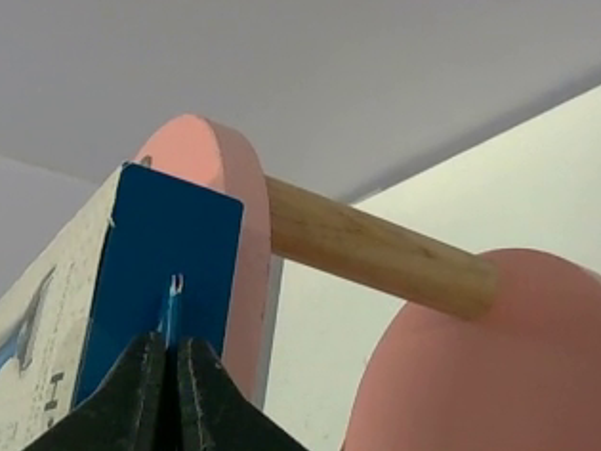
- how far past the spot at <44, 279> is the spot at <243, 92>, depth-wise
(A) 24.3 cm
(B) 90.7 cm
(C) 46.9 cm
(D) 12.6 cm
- C
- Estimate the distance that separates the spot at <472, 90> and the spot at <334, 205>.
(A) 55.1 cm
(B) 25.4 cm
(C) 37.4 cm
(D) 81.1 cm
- C
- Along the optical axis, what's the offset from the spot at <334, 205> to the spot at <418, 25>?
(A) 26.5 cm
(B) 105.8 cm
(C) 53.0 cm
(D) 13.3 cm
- A
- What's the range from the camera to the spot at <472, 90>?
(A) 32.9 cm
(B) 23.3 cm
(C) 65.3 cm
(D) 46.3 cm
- C
